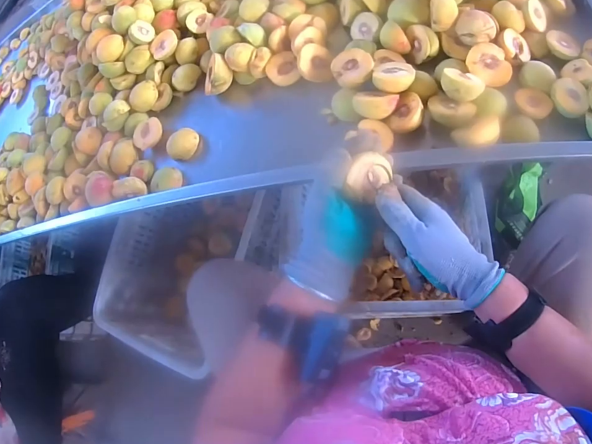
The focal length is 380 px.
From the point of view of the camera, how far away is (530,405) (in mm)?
229

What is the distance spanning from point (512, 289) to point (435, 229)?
0.094 metres

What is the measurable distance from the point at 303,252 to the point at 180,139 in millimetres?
343

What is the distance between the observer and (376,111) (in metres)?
0.476

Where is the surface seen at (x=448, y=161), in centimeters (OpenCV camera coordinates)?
(17.6, -7.4, 41.7)

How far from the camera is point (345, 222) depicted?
37.2 centimetres

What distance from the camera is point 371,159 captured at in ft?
1.261

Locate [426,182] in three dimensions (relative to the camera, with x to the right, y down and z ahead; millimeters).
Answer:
(258, -83, 727)

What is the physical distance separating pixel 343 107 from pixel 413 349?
0.342 metres

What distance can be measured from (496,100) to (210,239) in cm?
73.6

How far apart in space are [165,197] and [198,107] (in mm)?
202

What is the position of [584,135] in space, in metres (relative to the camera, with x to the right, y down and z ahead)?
(0.398, -0.136, 0.414)

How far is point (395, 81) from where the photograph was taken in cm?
47.9

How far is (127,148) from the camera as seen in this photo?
64.8 cm

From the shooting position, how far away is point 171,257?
38.78 inches

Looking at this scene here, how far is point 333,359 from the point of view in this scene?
0.341m

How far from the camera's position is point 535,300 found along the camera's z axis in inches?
11.88

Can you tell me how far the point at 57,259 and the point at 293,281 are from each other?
910 mm
